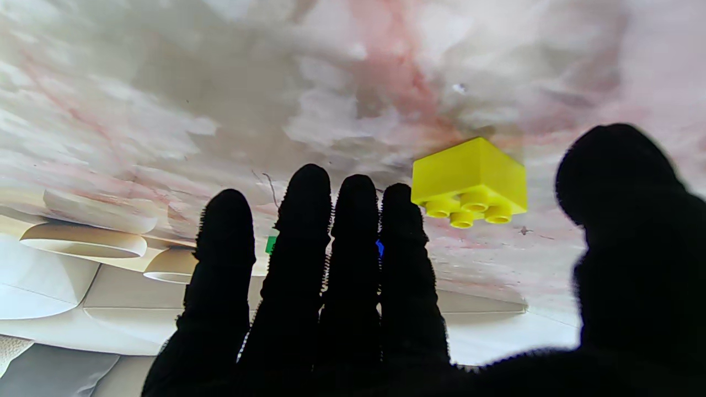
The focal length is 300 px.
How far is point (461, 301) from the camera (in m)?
0.580
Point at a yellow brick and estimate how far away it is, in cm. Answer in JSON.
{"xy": [469, 182], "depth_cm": 10.5}
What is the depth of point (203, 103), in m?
0.121
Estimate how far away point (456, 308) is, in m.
0.576
